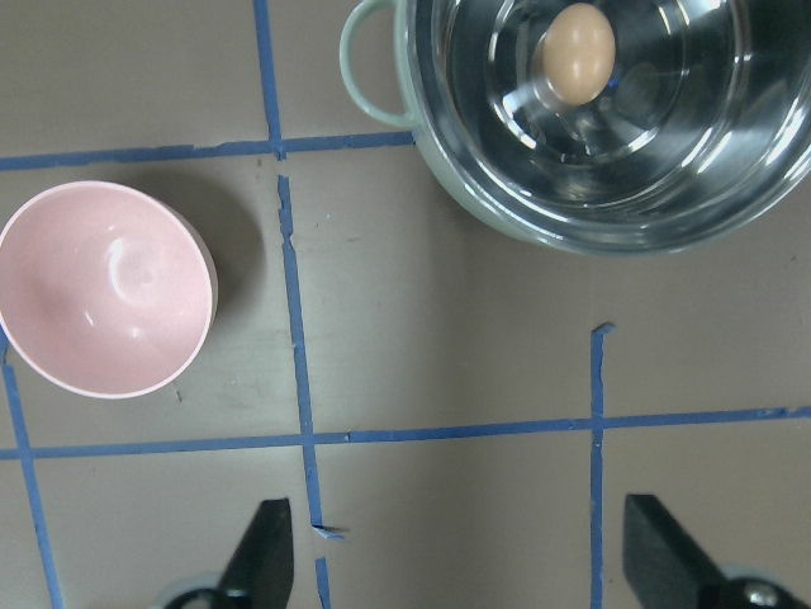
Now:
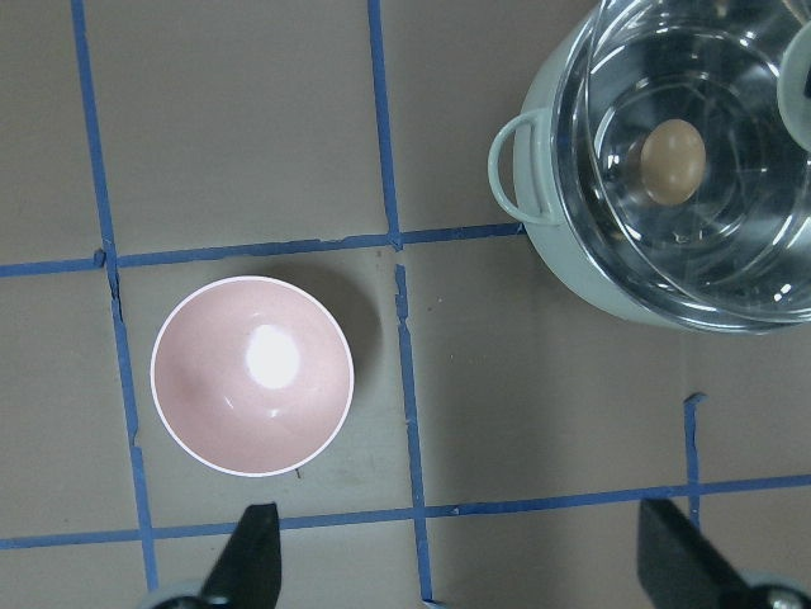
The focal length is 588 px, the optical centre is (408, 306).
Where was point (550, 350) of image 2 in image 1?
[448, 273]
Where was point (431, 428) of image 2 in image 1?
[320, 353]
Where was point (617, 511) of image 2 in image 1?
[517, 443]
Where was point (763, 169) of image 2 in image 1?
[684, 72]
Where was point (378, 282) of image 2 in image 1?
[259, 193]
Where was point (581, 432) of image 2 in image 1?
[479, 361]
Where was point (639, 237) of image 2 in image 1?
[533, 145]
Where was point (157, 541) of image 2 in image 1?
[37, 460]
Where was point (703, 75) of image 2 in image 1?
out of view
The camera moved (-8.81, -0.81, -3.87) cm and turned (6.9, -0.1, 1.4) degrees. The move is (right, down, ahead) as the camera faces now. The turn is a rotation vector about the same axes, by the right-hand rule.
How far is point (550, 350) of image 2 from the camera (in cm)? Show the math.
Match in image 1: (448, 273)
Lens distortion: small
Without the rotation = (448, 273) rotated by (-6.9, 0.1, -1.4) degrees = (449, 343)
Parallax in x = 449 - 550 = -101 px
Pixels from centre = 449 - 408 = 41 px
Depth = (focal length * move right - pixels from centre * move ahead) / parallax = (588 * (-8.81) - 41 * (-3.87)) / (-101) = (-5180.28 - (-158.67)) / (-101) = -5021.61 / (-101) = 49.7 cm
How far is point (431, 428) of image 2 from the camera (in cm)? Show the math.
Match in image 1: (320, 353)
Lens distortion: small
Without the rotation = (320, 353) rotated by (-6.9, 0.1, -1.4) degrees = (322, 427)
Parallax in x = 322 - 431 = -109 px
Pixels from centre = 322 - 408 = -86 px
Depth = (focal length * move right - pixels from centre * move ahead) / parallax = (588 * (-8.81) - (-86) * (-3.87)) / (-109) = (-5180.28 - 332.82) / (-109) = -5513.1 / (-109) = 50.6 cm
